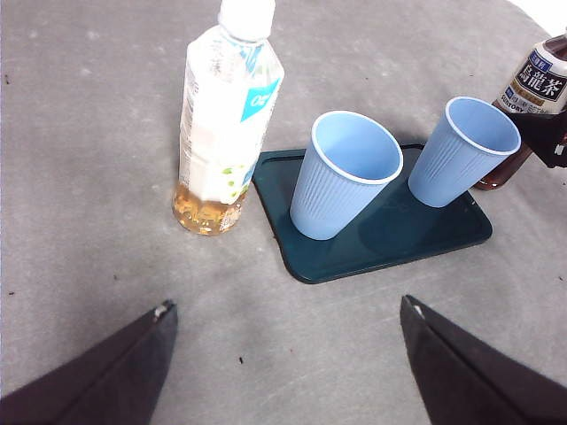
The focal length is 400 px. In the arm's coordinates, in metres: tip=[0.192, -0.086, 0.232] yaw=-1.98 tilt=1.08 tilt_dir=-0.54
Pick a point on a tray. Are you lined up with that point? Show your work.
Tray: pixel (354, 258)
Where the gripper would land if it went straight down: below the image
Gap right in the image: about 0.114 m
Gap up in the image: about 0.169 m
Image right, in the arm's axes = (cos(yaw), sin(yaw)) = (cos(-1.98), sin(-1.98)) = (-0.398, -0.917)
Image up, in the arm's axes = (-sin(yaw), cos(yaw)) = (0.917, -0.398)
Move = gap right * image right + gap up * image up = 0.114 * (-0.398, -0.917) + 0.169 * (0.917, -0.398) = (0.110, -0.172) m
Goal = tip + move = (0.192, -0.086) + (0.110, -0.172) = (0.302, -0.258) m
Distance to move = sqrt(0.110^2 + (-0.172)^2) = 0.204 m
Lined up (within 0.02 m)? 0.204 >= 0.02, so no
